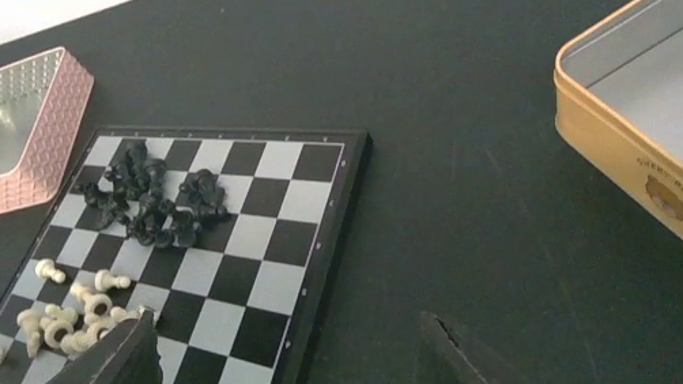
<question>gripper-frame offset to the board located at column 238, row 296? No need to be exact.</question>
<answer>27 mm left / 158 mm down / 201 mm forward.</answer>
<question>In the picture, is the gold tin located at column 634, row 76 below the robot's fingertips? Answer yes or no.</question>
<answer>No.</answer>
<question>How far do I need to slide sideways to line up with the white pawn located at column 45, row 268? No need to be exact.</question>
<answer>186 mm left.</answer>
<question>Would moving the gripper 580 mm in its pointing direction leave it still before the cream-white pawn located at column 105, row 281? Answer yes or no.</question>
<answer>No.</answer>
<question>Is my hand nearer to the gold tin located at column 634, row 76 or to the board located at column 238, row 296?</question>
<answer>The board.</answer>
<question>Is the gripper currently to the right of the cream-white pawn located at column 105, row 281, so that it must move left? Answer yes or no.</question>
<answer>Yes.</answer>
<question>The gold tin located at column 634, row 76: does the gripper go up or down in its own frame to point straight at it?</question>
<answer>Down.</answer>
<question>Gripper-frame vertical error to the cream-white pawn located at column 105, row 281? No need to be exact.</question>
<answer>174 mm down.</answer>
